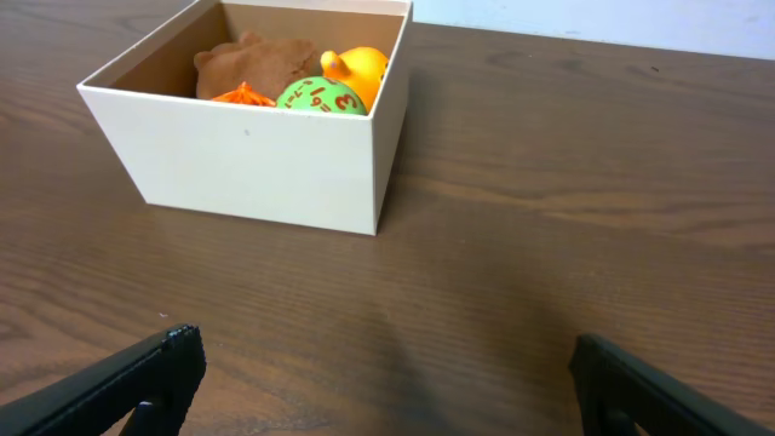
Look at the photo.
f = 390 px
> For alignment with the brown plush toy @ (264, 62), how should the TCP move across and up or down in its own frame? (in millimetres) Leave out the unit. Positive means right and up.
[-98, 53]
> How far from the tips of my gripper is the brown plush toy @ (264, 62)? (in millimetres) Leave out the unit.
290
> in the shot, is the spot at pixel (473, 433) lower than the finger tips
yes
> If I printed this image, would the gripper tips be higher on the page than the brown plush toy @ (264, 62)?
no
